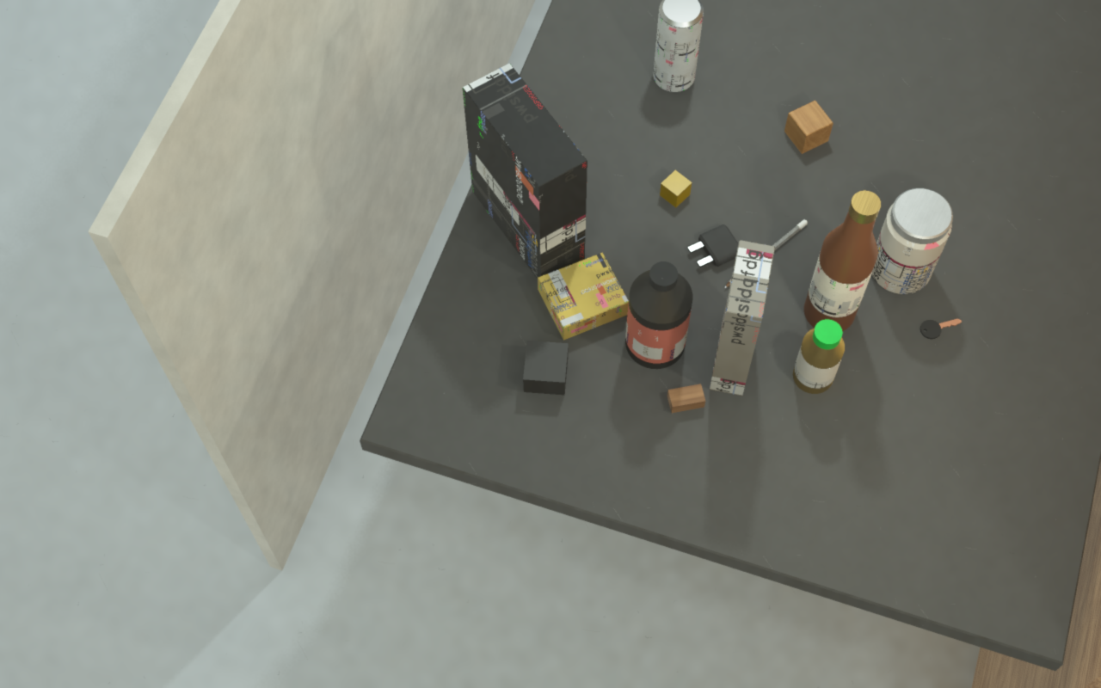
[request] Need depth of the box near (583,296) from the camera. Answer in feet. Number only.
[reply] 6
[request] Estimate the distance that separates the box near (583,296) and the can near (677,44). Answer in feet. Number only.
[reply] 1
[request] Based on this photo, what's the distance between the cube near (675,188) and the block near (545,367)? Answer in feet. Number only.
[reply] 1
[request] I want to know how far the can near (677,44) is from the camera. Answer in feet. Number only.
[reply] 6
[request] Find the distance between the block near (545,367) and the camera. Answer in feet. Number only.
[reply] 5
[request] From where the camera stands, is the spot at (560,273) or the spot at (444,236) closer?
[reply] spot at (560,273)
